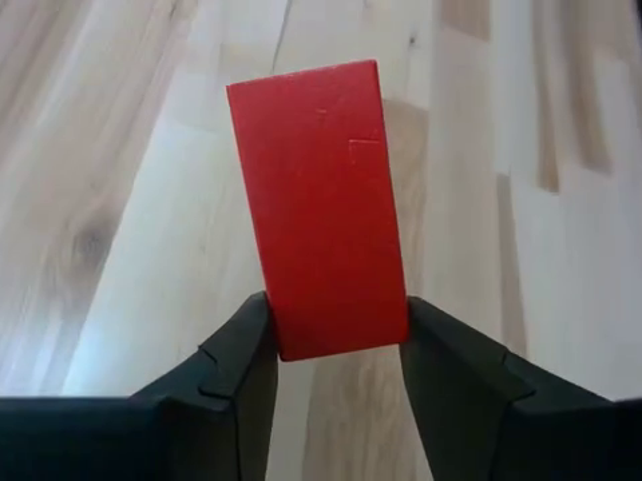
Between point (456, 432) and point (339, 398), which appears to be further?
point (339, 398)

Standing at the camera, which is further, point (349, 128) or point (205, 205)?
point (205, 205)

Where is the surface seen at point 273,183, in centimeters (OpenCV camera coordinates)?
(-1.0, -1.1, 8.7)

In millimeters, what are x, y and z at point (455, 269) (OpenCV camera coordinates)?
(64, 14, 212)

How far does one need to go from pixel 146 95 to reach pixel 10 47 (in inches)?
2.27

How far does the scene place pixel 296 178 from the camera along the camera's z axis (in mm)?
88

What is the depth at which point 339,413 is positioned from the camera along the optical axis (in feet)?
0.55

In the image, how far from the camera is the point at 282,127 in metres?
0.09

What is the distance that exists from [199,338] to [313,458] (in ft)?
0.20

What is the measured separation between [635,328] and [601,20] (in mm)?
243

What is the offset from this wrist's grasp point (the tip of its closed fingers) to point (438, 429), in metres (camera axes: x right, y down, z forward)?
(0.017, 0.015, -0.029)

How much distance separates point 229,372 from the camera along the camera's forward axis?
6.6 cm

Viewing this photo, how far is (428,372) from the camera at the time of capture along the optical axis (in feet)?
0.28

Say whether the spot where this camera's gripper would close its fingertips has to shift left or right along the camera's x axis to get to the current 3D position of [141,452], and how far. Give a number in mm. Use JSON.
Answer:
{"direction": "left", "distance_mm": 19}

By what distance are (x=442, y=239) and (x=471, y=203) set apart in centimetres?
3.1

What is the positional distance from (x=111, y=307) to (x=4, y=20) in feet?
0.44

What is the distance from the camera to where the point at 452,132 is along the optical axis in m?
0.24

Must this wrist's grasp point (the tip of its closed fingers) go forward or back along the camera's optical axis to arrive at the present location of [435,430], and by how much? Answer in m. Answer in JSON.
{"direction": "back", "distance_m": 0.028}

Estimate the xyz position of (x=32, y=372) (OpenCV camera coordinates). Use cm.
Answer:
(-9.6, 4.4, 13.8)

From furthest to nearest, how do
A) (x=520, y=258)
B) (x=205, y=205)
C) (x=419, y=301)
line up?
(x=520, y=258) > (x=205, y=205) > (x=419, y=301)

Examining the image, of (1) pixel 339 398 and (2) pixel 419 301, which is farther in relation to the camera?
(1) pixel 339 398

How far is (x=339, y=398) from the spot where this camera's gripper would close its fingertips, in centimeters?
7.4

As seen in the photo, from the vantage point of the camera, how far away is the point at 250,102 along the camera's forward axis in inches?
3.34

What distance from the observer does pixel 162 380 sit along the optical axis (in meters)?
0.06

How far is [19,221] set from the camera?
15.2 cm

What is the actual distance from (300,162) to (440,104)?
18.7 centimetres

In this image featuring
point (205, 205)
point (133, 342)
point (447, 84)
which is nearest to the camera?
point (133, 342)
